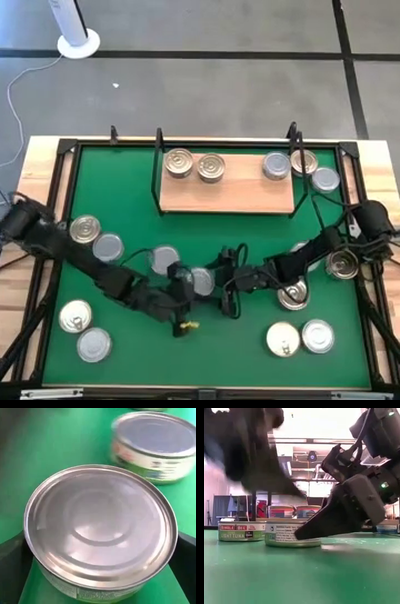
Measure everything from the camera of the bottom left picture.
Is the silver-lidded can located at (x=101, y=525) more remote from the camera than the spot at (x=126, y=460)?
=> no
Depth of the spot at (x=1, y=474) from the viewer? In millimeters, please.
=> Somewhere near 161 millimeters.
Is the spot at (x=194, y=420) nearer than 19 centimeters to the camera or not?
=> no
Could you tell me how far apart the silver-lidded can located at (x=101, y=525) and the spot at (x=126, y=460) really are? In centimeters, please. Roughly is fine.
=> I get 9 centimeters.
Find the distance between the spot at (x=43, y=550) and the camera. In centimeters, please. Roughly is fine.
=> The spot at (x=43, y=550) sits about 8 centimeters away.
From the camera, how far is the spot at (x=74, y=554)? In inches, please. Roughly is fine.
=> Its depth is about 3 inches.
